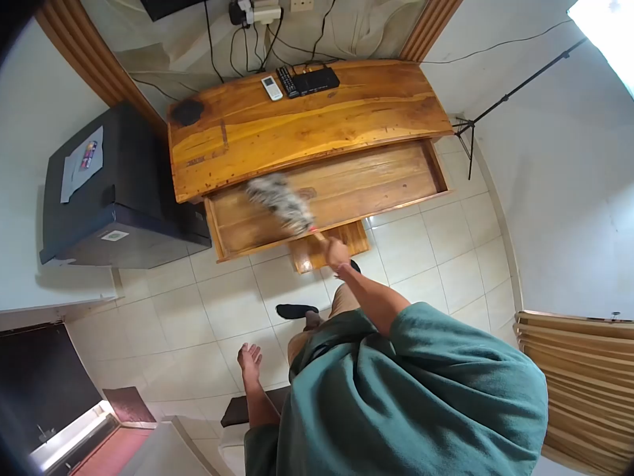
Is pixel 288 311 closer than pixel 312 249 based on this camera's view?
No

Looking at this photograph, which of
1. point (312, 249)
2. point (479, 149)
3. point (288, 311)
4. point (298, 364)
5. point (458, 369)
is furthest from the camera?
point (479, 149)

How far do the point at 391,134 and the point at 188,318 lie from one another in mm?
1565

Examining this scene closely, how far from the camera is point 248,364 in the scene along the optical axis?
653 millimetres

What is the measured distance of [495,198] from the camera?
66.85 inches

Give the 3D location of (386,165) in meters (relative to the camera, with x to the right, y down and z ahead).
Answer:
(0.295, -0.309, 0.979)

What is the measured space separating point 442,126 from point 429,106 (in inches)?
4.23

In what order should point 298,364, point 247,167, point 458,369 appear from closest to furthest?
1. point 458,369
2. point 298,364
3. point 247,167

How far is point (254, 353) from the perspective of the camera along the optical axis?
763 millimetres

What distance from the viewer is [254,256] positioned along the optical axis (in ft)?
4.938

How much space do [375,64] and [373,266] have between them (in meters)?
1.177

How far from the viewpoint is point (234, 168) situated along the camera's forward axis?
79.9cm

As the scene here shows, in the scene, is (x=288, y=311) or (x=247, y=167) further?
(x=288, y=311)

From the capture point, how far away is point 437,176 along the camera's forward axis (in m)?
0.976

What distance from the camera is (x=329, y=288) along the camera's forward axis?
1.509 meters

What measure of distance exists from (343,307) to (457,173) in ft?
5.554

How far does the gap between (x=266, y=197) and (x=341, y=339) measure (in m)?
0.554

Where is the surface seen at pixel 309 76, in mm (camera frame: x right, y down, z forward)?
(-40, -650, 824)

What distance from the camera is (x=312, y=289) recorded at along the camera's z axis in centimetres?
146.4

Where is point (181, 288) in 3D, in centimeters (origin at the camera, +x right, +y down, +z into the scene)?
(-90.5, 33.3, 141.0)

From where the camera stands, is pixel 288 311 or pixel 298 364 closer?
pixel 298 364

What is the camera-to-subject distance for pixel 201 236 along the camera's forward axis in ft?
4.363

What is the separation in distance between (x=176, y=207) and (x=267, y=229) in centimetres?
57.5
